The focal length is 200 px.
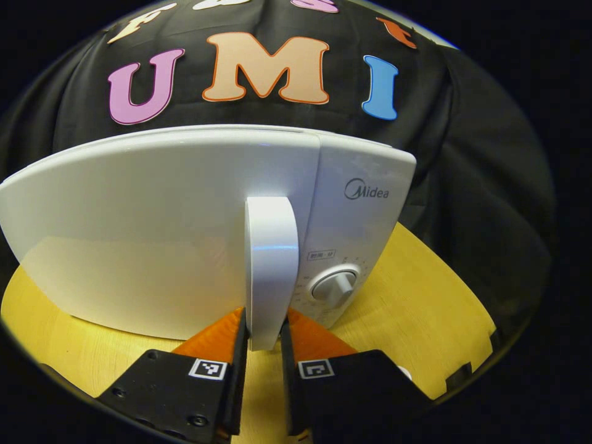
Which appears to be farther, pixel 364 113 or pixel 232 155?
pixel 364 113

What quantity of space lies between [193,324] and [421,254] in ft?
1.616

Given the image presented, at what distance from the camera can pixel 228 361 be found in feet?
0.221

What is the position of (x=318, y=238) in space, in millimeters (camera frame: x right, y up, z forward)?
(13, -11, 113)

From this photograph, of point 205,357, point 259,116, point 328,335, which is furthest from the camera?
point 259,116

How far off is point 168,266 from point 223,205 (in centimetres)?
6.1

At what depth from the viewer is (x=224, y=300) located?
128mm

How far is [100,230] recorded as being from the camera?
0.242ft

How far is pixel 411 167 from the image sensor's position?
4.16 inches

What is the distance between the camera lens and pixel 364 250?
13.1cm

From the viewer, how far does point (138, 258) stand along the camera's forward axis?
0.091 metres

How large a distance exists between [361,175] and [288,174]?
39mm

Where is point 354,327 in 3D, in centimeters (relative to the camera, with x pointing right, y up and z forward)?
(9.1, -16.7, 23.6)

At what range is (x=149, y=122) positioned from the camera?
0.399 meters

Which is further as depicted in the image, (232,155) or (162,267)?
(162,267)

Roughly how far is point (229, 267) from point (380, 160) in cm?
11.2

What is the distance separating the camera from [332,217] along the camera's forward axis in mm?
108

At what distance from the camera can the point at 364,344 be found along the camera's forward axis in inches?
8.20

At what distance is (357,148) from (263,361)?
9.65 inches

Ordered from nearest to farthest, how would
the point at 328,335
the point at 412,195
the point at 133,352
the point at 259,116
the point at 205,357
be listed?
the point at 205,357
the point at 328,335
the point at 133,352
the point at 259,116
the point at 412,195

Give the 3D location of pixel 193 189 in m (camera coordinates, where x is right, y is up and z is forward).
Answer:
(-0.046, 0.018, 0.080)

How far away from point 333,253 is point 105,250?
0.500 feet

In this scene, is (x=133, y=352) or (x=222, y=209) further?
(x=133, y=352)
